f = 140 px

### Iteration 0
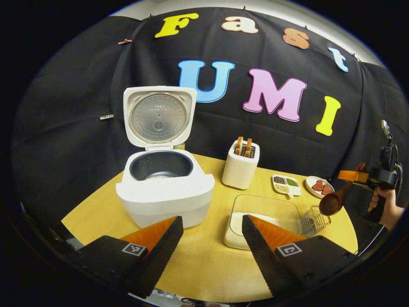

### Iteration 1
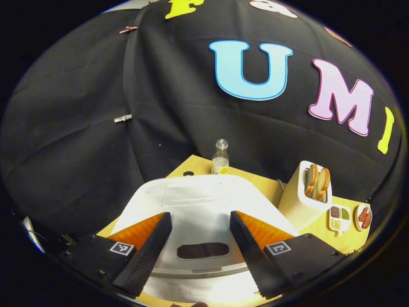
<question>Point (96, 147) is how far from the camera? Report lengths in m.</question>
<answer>0.562 m</answer>
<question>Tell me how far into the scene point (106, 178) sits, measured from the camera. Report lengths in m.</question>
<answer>0.656 m</answer>
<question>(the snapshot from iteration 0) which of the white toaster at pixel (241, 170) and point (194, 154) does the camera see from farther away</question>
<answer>point (194, 154)</answer>
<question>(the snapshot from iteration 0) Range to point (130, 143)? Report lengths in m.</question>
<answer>0.891 m</answer>
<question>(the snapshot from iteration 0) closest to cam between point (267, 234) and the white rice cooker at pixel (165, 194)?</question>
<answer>point (267, 234)</answer>
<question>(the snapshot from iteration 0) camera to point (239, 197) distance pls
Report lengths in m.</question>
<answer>0.375 m</answer>
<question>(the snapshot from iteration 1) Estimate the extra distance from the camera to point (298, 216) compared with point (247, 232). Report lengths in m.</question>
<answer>0.173 m</answer>
